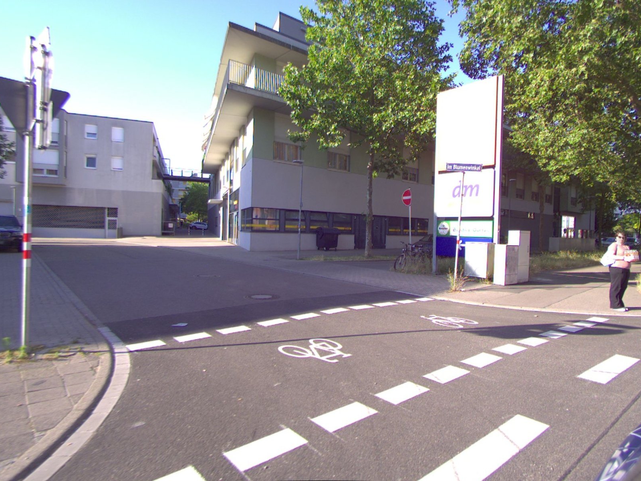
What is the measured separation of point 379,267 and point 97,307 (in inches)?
387

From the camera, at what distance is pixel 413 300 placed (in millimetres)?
8599

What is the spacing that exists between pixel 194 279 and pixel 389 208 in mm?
20982

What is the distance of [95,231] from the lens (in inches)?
1618

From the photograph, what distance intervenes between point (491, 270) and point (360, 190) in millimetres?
16753

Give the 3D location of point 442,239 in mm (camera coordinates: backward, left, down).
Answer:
(-13459, -4143, -17)

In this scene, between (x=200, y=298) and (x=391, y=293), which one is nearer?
(x=200, y=298)

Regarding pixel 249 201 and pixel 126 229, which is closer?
pixel 249 201

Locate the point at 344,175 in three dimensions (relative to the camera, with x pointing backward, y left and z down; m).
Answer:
(-26.77, -1.64, -4.21)

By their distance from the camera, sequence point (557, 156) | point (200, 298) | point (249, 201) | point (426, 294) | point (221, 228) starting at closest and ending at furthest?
point (200, 298)
point (426, 294)
point (249, 201)
point (557, 156)
point (221, 228)

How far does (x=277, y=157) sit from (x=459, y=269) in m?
13.6

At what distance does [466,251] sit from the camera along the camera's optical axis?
1271 centimetres

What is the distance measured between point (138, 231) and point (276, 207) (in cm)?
2470

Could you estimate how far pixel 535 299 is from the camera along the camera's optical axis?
9.22 m

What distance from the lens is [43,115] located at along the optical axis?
4750 mm

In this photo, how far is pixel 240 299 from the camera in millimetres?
8145

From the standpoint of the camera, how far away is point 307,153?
81.4 ft

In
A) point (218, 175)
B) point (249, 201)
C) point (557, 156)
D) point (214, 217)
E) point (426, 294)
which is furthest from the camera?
point (214, 217)

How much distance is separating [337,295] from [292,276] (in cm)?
372

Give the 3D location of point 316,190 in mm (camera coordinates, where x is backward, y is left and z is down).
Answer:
(-25348, 236, -3028)

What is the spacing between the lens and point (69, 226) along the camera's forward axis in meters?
48.7

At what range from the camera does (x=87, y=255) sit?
57.7 feet

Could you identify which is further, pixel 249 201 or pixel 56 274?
pixel 249 201
